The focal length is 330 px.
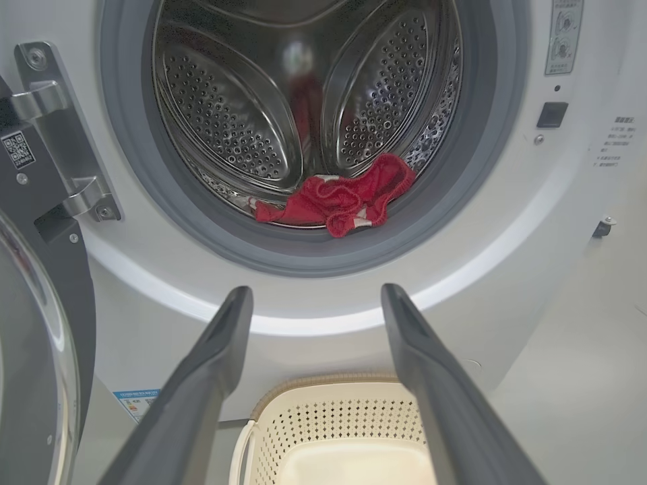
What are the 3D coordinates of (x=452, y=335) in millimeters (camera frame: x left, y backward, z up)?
(-159, -417, -116)

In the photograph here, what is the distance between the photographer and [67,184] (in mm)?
240

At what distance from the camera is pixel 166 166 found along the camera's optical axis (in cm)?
26.4

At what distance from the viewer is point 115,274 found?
0.978ft

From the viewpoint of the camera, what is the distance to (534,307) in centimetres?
40.5

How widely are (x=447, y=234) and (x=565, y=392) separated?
0.437m

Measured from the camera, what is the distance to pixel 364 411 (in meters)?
0.453

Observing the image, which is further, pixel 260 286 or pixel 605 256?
pixel 605 256

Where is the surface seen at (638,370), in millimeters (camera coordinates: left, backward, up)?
(-565, -592, -229)

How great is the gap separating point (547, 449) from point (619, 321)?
373 mm

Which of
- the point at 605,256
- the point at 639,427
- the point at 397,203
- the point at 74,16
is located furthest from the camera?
the point at 605,256

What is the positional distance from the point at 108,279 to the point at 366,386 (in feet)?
1.051

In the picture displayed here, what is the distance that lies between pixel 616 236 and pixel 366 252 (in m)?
0.967

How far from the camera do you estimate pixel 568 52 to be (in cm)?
24.4

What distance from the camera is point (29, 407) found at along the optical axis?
7.59 inches

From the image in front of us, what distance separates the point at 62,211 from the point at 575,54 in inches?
15.70

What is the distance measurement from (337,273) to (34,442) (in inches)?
10.66

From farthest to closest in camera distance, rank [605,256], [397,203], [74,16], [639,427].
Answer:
[605,256] > [639,427] > [397,203] > [74,16]

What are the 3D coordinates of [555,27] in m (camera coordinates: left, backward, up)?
(-0.167, -0.233, 0.154)

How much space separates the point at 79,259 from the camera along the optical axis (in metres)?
0.242

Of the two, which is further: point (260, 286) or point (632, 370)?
point (632, 370)

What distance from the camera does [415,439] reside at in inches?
18.32

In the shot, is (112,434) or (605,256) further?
(605,256)
